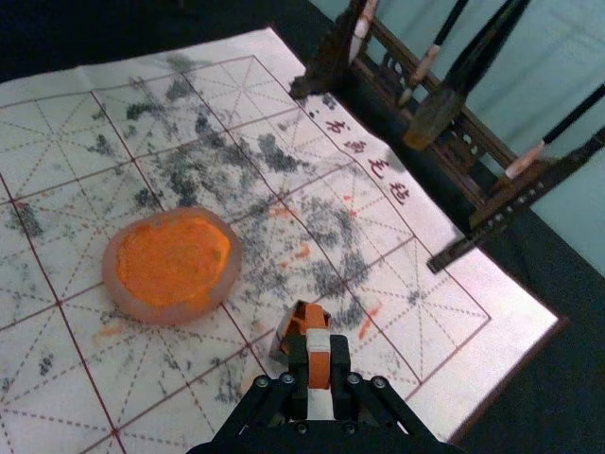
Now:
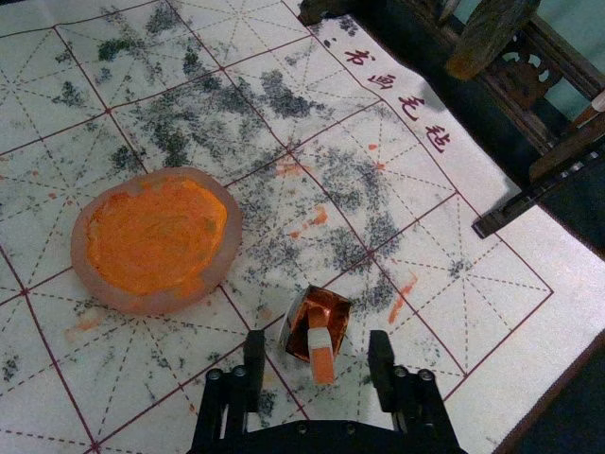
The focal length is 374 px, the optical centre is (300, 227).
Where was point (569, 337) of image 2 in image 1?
[503, 354]
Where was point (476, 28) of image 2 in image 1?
[425, 113]
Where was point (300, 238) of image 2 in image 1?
[287, 268]
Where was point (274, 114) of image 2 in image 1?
[268, 169]
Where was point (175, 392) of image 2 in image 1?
[183, 388]
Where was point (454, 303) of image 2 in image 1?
[412, 324]
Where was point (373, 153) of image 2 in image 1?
[348, 203]
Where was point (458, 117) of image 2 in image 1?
[416, 177]
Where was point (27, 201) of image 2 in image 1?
[64, 229]
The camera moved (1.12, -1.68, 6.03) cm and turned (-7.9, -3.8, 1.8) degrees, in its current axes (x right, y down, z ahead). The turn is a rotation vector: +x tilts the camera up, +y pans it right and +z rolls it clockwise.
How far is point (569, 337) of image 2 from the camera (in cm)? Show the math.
In image 1: (503, 354)
Lens distortion: small
Without the rotation = (503, 354) rotated by (7.9, 3.8, -1.8) degrees = (531, 296)
Disparity in y = 296 - 337 = -41 px
Pixels from centre = 296 - 227 = 69 px
Depth = (focal length × move down - pixels from centre × move ahead) / disparity = (374 × (-1.68) - 69 × 6.03) / (-41) = (-628.32 - 416.07) / (-41) = -1044.39 / (-41) = 25.5 cm
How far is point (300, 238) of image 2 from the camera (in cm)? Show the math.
In image 1: (287, 268)
Lens distortion: small
Without the rotation = (287, 268) rotated by (7.9, 3.8, -1.8) degrees = (312, 216)
Disparity in y = 216 - 238 = -22 px
Pixels from centre = 216 - 227 = -11 px
Depth = (focal length × move down - pixels from centre × move ahead) / disparity = (374 × (-1.68) - (-11) × 6.03) / (-22) = (-628.32 - (-66.33)) / (-22) = -561.99 / (-22) = 25.5 cm
